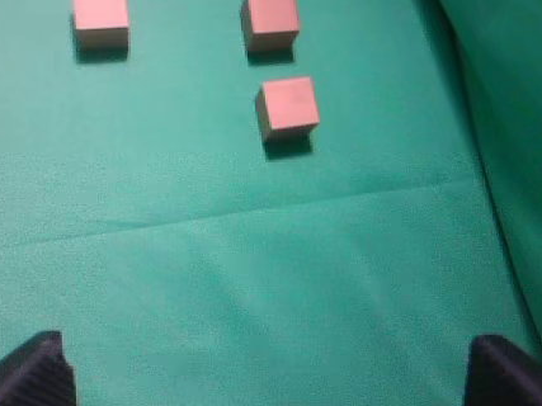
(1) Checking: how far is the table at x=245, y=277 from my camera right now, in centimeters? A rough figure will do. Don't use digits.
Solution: thirty-eight centimetres
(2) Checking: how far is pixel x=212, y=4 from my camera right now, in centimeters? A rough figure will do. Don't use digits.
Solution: forty centimetres
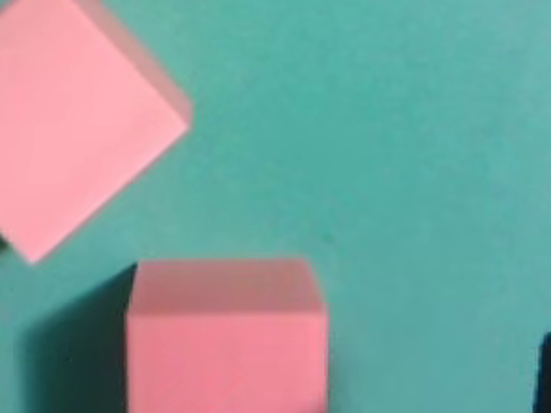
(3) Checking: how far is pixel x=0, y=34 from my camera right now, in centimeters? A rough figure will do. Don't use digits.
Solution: twelve centimetres
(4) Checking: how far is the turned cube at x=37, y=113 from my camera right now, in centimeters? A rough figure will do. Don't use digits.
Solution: twelve centimetres
